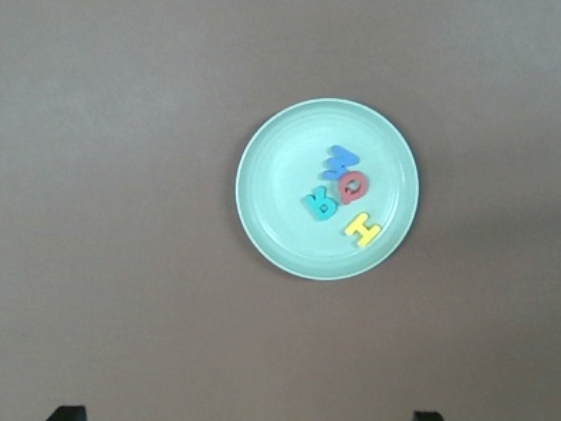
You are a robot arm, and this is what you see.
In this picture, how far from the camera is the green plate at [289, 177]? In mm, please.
620 millimetres
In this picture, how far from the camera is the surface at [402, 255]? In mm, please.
639 millimetres
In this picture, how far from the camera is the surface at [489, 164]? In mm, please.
622 millimetres
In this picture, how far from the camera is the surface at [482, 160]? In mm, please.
622 millimetres
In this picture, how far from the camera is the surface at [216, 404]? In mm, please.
669 millimetres
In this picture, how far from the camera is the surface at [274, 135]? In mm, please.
607 millimetres
